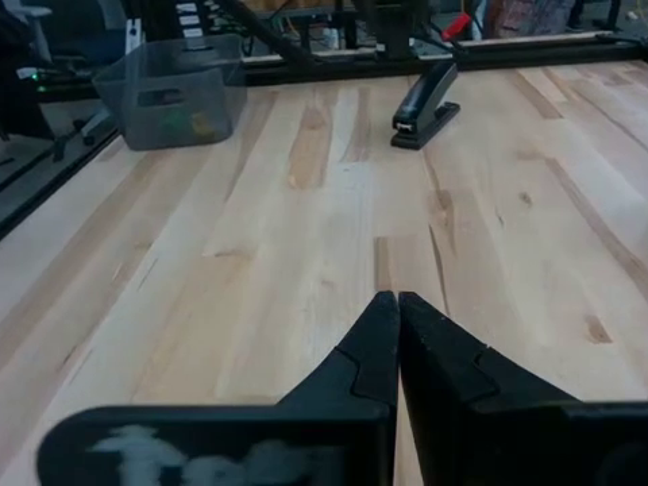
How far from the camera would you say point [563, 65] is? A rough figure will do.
62 cm
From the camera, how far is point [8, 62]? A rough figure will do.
72 cm
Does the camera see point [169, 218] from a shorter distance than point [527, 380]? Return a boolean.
false
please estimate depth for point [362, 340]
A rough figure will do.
8 cm
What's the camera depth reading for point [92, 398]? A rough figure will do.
25 cm
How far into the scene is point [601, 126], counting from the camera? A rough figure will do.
44 cm
